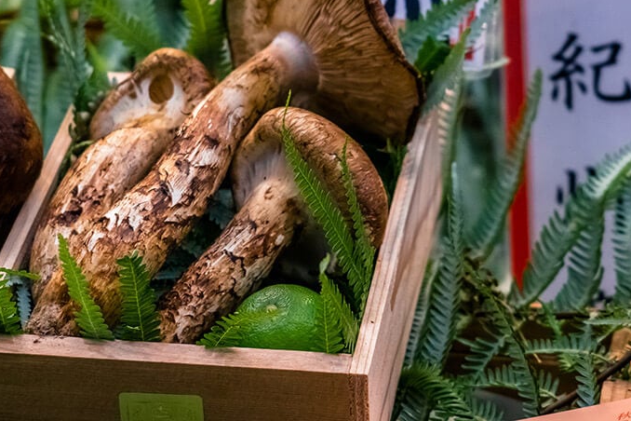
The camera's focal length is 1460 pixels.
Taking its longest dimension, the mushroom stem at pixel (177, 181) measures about 14.3 cm.
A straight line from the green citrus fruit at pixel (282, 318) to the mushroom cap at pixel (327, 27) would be 12.3 cm long.
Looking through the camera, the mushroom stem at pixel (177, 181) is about 53.4 cm away.
